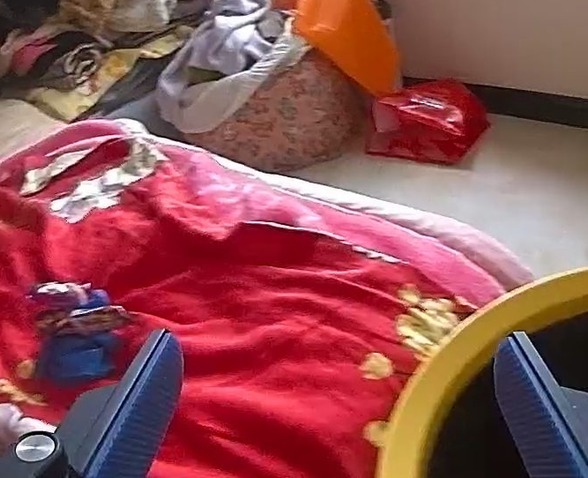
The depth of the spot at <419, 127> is 1.493 metres.
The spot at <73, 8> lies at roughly 1.572 metres from the camera.
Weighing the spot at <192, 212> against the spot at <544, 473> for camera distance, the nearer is the spot at <544, 473>.
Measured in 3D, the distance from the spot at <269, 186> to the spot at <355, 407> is 0.277 metres.
